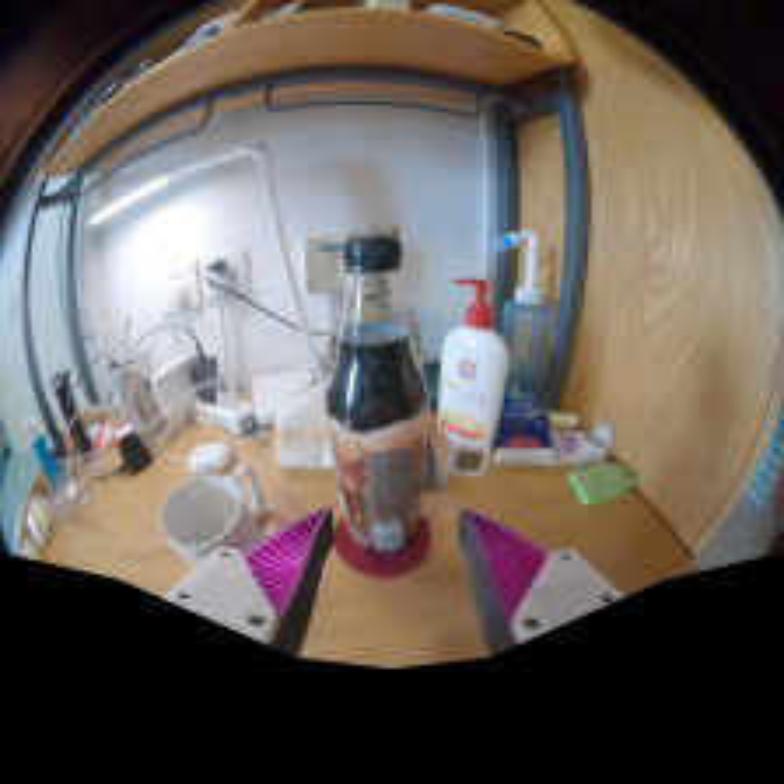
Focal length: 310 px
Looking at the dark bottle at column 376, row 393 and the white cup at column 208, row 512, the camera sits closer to the dark bottle.
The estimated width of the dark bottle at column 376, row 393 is 5.4 centimetres.
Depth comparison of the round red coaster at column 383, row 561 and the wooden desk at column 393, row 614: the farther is the round red coaster.
